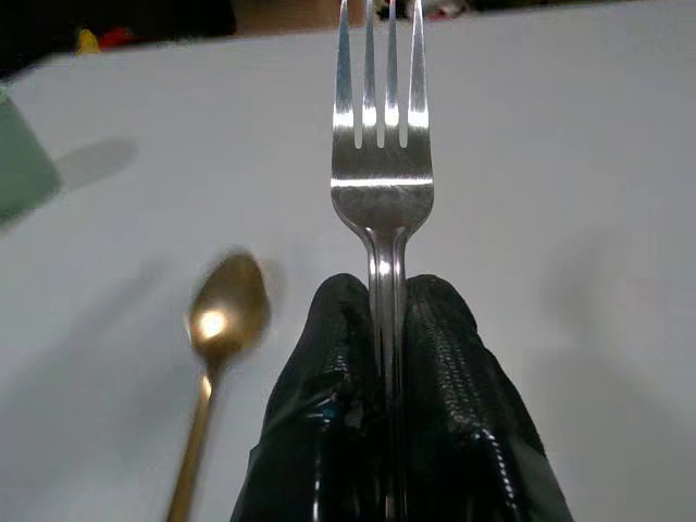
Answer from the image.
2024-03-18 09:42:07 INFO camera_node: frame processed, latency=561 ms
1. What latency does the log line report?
The log line reports a latency of 561 ms.
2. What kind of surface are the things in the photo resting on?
A plain white tabletop
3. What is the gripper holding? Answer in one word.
Fork
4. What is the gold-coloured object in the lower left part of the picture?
It is a spoon.
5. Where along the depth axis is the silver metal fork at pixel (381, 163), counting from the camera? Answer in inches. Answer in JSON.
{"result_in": 4.6}
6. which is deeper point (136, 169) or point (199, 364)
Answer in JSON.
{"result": "point (136, 169)"}
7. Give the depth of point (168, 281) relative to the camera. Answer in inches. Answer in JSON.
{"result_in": 10.3}
